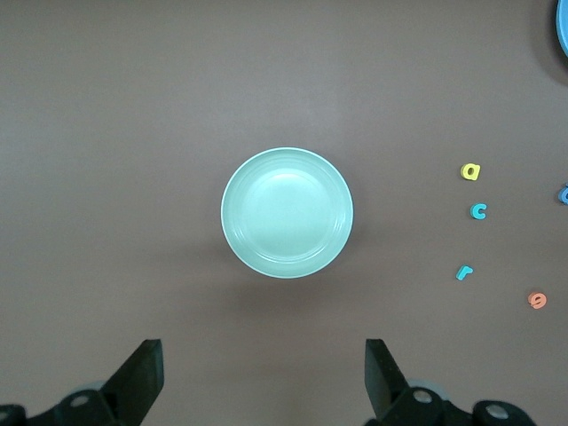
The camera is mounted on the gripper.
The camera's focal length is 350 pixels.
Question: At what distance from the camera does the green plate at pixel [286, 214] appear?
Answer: ~0.532 m

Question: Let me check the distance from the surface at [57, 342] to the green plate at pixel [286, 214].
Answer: ~0.434 m

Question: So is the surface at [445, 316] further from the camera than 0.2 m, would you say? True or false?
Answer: true

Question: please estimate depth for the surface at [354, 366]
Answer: ~0.576 m

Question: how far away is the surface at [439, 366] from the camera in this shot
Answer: ~0.580 m

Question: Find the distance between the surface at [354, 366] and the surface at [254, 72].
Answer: ~0.497 m

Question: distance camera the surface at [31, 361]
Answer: ~0.566 m

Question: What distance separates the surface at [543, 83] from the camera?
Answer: ~0.516 m

